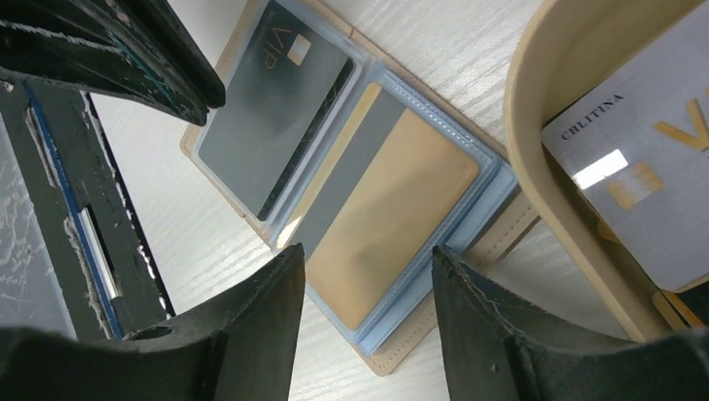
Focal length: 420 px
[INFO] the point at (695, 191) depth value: 10cm
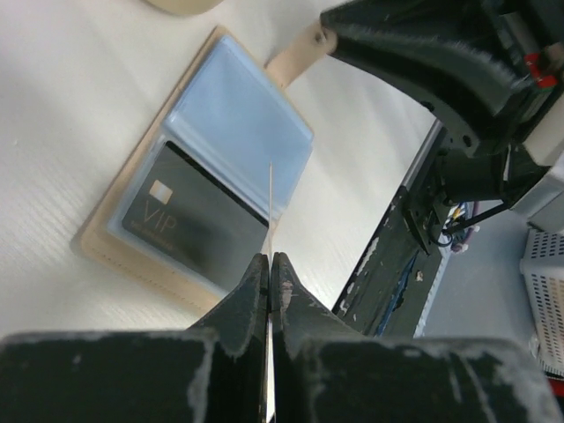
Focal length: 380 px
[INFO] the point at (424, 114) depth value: 45cm
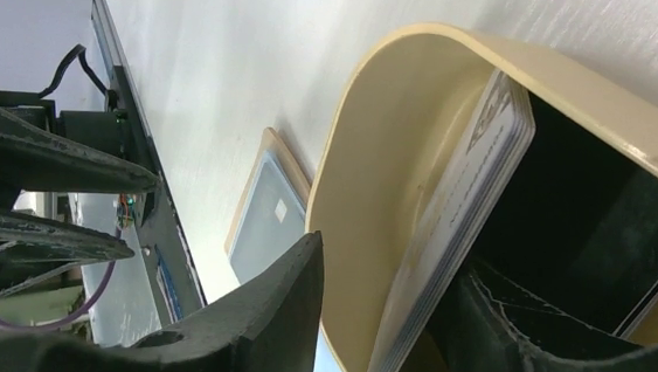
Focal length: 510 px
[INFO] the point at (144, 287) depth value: 56cm
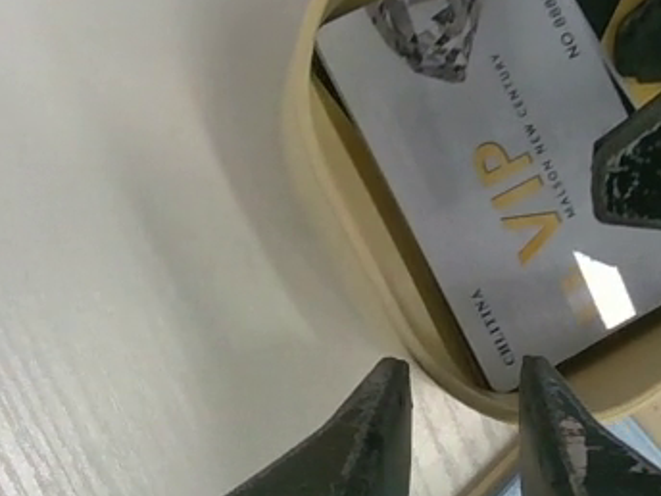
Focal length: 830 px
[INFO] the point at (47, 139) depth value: 18cm
